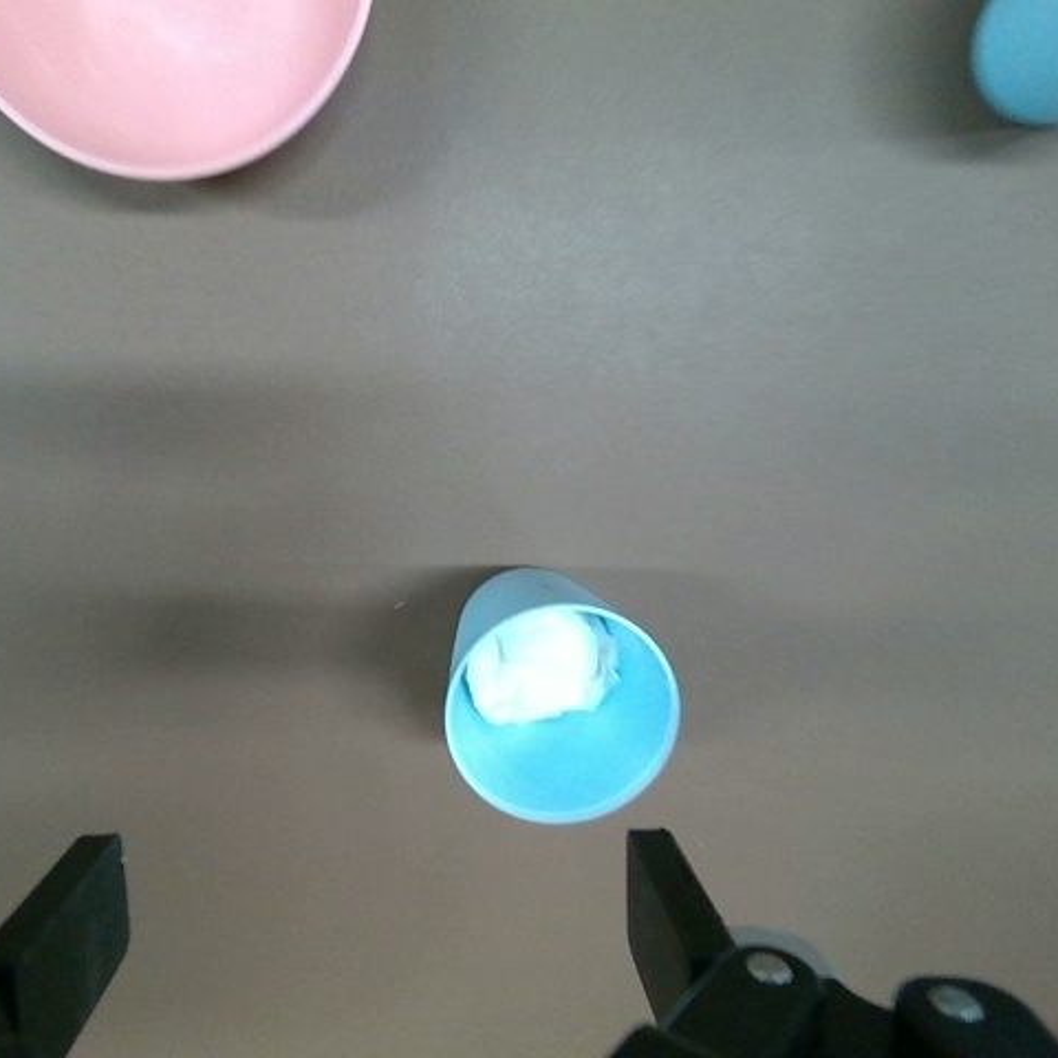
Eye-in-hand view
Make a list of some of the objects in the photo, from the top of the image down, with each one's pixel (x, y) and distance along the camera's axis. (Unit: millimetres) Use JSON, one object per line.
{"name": "white crumpled tissue", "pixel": [541, 664], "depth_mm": 324}
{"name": "light blue cup", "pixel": [574, 768], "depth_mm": 309}

